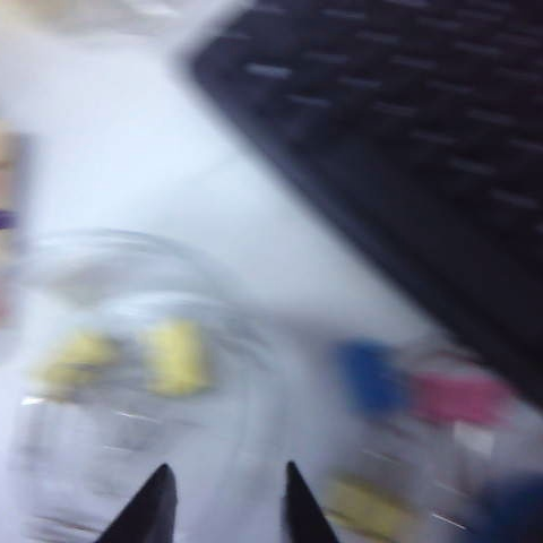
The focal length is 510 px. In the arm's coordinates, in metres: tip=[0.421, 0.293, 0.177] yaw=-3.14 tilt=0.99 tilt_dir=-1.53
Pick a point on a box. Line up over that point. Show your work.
Box: at (138, 373)
Spot straight below the gripper: (268, 488)
Gap right in the image ≈ -0.050 m
Gap up in the image ≈ 0.038 m
Image right, in the arm's axes = (cos(yaw), sin(yaw)) = (cos(-3.14), sin(-3.14)) = (-1.000, -0.002)
Image up, in the arm's axes = (-sin(yaw), cos(yaw)) = (0.002, -1.000)
Move = gap right × image right + gap up × image up = -0.050 × (-1.000, -0.002) + 0.038 × (0.002, -1.000) = (0.050, -0.038) m
New position = tip + move = (0.421, 0.293) + (0.050, -0.038) = (0.471, 0.255) m
Length of the move = √(0.050² + (-0.038)²) = 0.063 m
Lined up before moving (within 0.02 m)? 0.063 ≥ 0.02, so no
